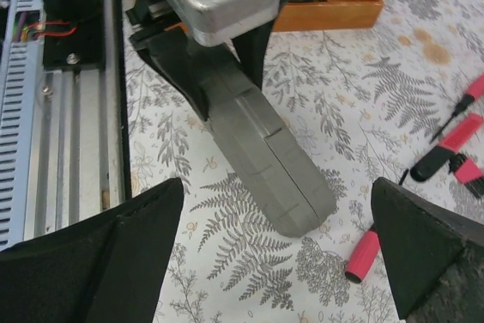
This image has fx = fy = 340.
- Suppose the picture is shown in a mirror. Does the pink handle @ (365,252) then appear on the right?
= no
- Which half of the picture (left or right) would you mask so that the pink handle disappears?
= right
